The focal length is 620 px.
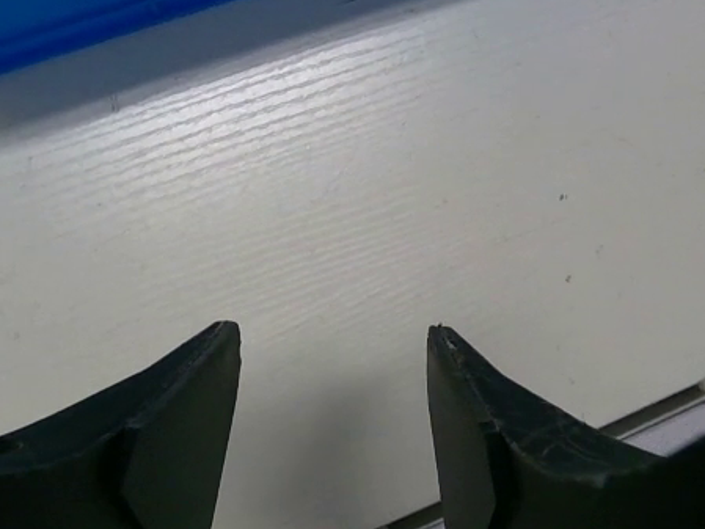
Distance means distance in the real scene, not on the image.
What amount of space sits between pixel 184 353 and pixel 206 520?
0.107ft

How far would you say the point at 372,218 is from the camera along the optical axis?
0.26 meters

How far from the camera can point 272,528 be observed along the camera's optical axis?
25.7 centimetres

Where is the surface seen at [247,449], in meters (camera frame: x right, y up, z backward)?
(-0.043, -0.077, -0.254)

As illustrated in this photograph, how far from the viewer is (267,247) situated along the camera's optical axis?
251 mm

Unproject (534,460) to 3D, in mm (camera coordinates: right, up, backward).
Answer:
(20, -22, -68)

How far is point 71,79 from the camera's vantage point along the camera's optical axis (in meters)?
0.24

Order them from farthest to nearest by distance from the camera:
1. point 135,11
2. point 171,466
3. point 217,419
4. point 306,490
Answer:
point 306,490, point 135,11, point 217,419, point 171,466

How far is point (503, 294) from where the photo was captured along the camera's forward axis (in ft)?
0.87

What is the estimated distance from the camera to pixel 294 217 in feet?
0.83

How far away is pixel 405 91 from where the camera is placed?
255 mm

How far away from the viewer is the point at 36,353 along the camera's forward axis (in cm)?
24.2

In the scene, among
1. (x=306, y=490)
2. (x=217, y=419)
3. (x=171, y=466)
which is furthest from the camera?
(x=306, y=490)

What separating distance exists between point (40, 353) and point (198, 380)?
161 millimetres

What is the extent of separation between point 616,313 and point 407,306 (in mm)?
94

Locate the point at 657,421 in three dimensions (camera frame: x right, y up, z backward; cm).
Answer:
(13.7, -7.1, -27.5)

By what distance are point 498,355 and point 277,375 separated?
95mm

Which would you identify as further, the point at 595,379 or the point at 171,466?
the point at 595,379

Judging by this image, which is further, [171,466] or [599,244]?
[599,244]

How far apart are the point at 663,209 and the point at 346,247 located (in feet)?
0.47

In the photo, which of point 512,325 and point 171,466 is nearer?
point 171,466

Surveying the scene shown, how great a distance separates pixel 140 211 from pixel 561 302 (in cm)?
18.0

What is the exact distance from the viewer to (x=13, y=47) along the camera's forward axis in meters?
0.22
